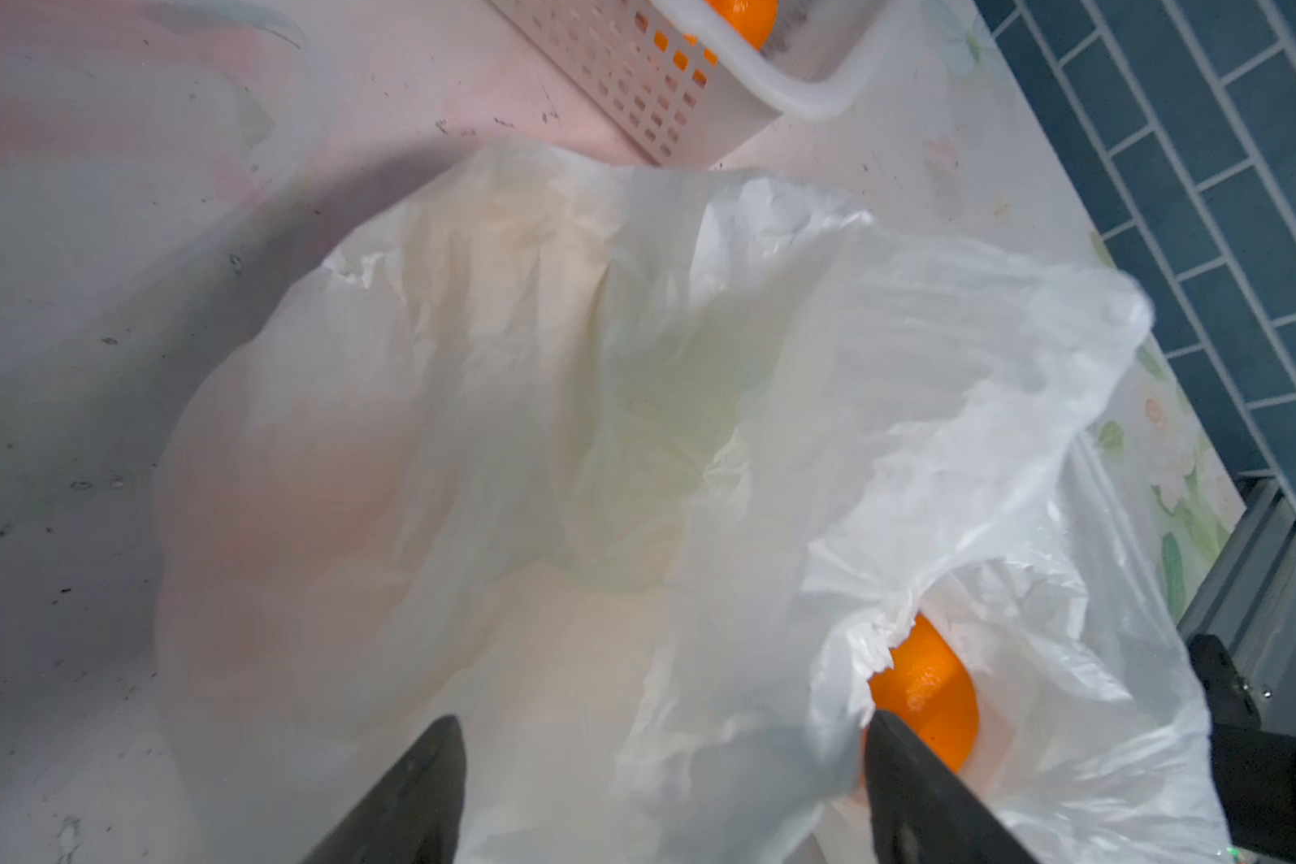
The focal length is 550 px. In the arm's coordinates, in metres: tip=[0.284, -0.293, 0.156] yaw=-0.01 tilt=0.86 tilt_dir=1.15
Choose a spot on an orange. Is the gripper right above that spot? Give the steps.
Orange: at (928, 688)
Going straight down, the gripper lands at: (515, 649)
Error right in the image ≈ 0.148 m
Error up in the image ≈ -0.015 m
Image right, in the arm's axes = (cos(yaw), sin(yaw)) = (cos(-0.01), sin(-0.01)) = (1.000, -0.010)
Image up, in the arm's axes = (-sin(yaw), cos(yaw)) = (0.010, 1.000)
Move = error right · image right + error up · image up = 0.148 · (1.000, -0.010) + (-0.015) · (0.010, 1.000) = (0.148, -0.016) m
Goal = tip + move = (0.284, -0.293) + (0.148, -0.016) = (0.432, -0.309) m
Distance to move = √(0.148² + (-0.016)²) = 0.149 m
Lined up (within 0.02 m)? 0.149 ≥ 0.02, so no
